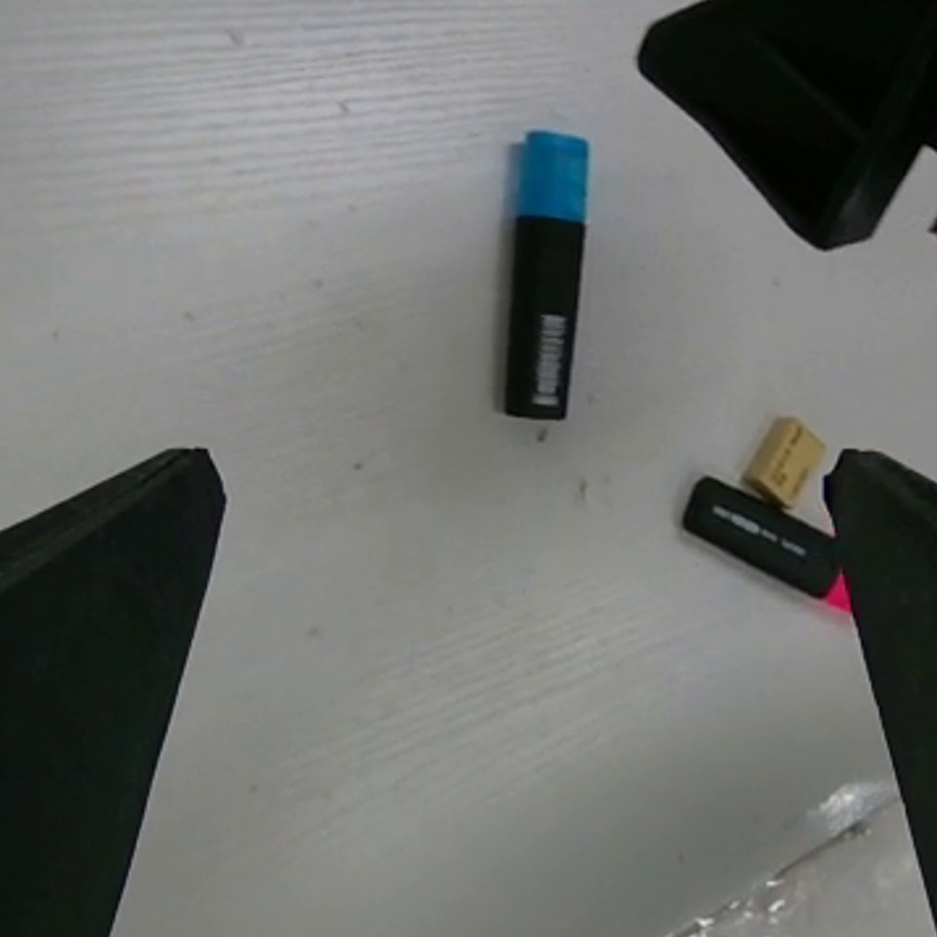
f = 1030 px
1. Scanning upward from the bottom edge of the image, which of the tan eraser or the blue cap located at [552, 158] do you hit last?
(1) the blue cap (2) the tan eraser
(1) the blue cap
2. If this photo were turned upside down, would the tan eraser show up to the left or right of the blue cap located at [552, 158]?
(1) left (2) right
(1) left
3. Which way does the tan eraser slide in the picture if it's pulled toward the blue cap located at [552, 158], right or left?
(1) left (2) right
(1) left
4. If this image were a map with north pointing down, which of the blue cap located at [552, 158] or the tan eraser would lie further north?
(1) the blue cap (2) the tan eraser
(2) the tan eraser
